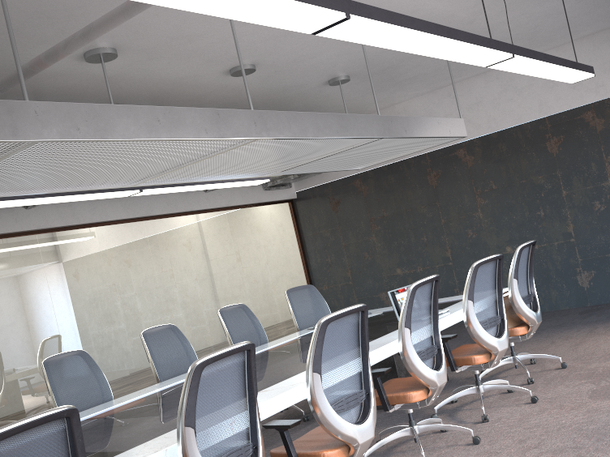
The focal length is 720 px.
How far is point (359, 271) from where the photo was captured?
1134cm

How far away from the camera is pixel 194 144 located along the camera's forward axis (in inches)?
180

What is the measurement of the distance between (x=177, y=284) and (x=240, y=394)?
6.54 m

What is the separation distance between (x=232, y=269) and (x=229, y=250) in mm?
279

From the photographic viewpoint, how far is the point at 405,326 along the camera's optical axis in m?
4.51

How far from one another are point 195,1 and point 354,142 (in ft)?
11.6

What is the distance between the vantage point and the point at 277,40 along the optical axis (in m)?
6.30

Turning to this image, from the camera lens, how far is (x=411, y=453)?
482 centimetres

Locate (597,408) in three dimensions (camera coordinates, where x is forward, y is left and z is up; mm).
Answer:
(4819, -2003, -1236)

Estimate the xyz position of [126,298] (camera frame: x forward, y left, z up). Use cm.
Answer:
(903, 223, -88)

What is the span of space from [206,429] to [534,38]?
685cm

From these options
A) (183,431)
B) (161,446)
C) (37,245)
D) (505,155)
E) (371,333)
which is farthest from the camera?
(505,155)

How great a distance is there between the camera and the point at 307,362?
3.64m

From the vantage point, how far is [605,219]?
9013 millimetres

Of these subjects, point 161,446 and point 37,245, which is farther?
point 37,245

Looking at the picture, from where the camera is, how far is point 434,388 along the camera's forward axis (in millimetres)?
4619

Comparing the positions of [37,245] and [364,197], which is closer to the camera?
[37,245]

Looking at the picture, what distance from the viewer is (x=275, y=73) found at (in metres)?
7.38

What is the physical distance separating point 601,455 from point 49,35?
4.44m

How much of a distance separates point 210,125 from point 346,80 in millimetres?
4065

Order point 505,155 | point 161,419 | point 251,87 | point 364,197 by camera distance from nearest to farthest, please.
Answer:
point 161,419
point 251,87
point 505,155
point 364,197

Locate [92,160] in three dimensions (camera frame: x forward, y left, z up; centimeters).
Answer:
(437, 127, 40)

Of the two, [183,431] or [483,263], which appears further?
[483,263]
